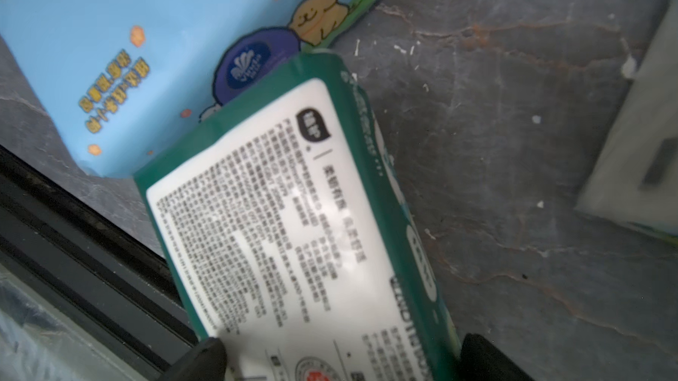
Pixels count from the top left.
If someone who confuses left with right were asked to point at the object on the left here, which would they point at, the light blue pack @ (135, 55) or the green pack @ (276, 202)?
the green pack
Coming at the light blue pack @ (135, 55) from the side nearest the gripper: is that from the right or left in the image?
right
